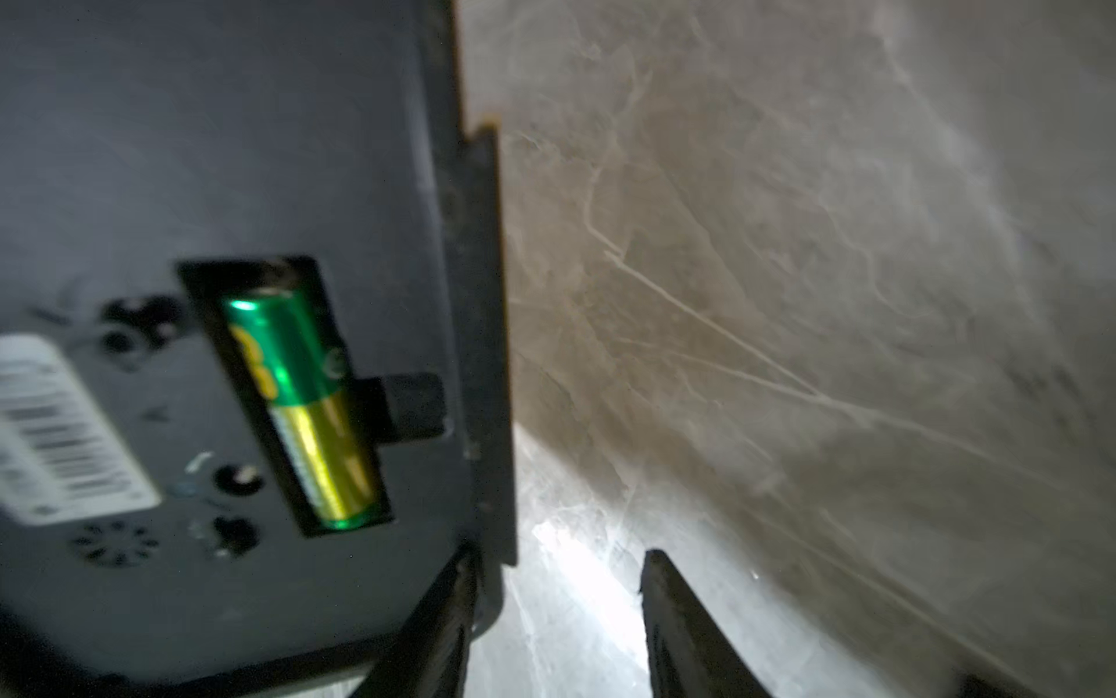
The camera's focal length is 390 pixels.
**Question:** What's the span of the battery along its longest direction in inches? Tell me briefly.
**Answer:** 1.8 in end to end.

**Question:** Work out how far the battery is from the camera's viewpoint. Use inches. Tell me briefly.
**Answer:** Approximately 2.4 in.

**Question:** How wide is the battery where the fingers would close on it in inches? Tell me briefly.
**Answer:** My estimate is 0.5 in.

